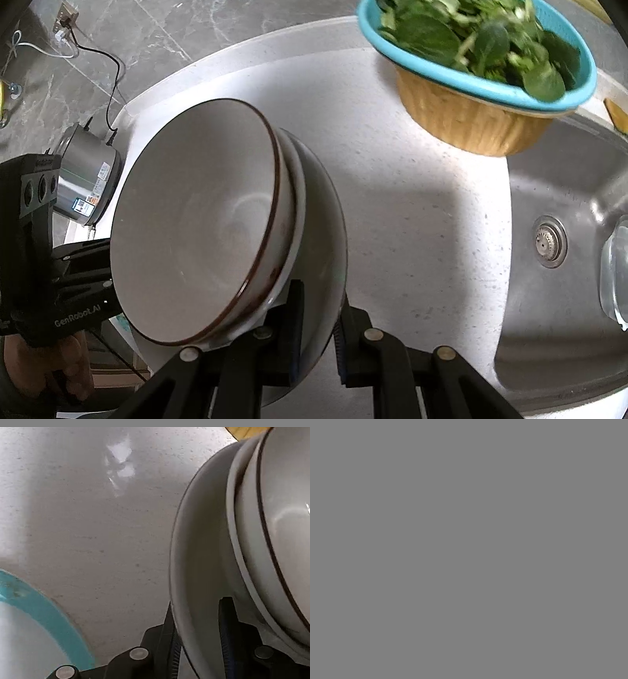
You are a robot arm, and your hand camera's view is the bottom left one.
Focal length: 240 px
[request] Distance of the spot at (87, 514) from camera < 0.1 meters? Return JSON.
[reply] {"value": false}
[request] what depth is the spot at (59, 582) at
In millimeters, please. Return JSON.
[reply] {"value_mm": 221}
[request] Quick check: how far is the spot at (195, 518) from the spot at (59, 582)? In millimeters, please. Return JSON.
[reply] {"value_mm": 171}
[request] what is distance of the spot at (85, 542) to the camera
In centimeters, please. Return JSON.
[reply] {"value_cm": 23.9}
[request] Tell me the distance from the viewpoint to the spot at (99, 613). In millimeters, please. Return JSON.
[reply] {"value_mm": 217}
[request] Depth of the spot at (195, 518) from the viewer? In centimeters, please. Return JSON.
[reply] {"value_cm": 9.5}
